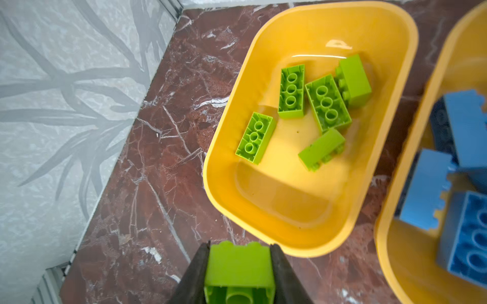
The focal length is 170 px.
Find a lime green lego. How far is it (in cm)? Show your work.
Position in the image: (239, 279)
Edges: (206, 272), (273, 272)
Span in the image = 273 - 206 = 67 px
Physical span ≈ 2.9 cm
Distance from the camera = focal length × physical span / span in the image = 170 × 2.9 / 67 = 7.4 cm
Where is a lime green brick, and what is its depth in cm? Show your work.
Position in the image: (328, 146)
Edges: (305, 165), (341, 135)
Span in the image = √((341 - 305)² + (165 - 135)²) = 47 px
Physical span ≈ 4.8 cm
Distance from the camera = focal length × physical span / span in the image = 170 × 4.8 / 47 = 17.4 cm
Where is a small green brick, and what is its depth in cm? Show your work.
Position in the image: (261, 126)
Edges: (246, 159), (266, 115)
Span in the image = √((266 - 246)² + (159 - 115)²) = 48 px
Physical span ≈ 6.5 cm
Distance from the camera = focal length × physical span / span in the image = 170 × 6.5 / 48 = 23.0 cm
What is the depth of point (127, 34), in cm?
41.8
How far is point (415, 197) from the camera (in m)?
0.148
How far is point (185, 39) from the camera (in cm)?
39.8
